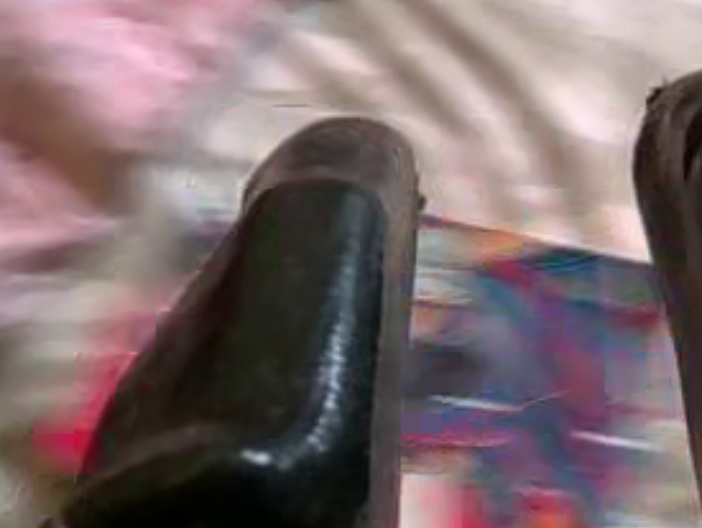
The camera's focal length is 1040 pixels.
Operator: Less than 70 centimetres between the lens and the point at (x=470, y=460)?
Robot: yes
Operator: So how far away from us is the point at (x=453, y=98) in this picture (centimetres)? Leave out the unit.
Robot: 51.0
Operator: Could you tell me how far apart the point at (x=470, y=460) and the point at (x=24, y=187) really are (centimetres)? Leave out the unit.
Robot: 23.1
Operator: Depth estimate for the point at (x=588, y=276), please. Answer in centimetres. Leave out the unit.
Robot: 41.4
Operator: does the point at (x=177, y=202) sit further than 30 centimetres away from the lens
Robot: yes
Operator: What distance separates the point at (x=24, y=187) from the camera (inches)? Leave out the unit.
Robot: 18.5
